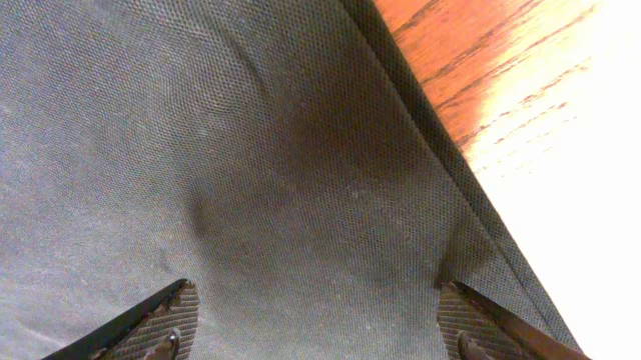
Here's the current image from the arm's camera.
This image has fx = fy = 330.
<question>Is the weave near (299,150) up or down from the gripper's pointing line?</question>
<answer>It's up in the gripper's frame.</answer>
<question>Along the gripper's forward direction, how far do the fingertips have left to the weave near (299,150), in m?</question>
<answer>Around 0.014 m to go.</answer>
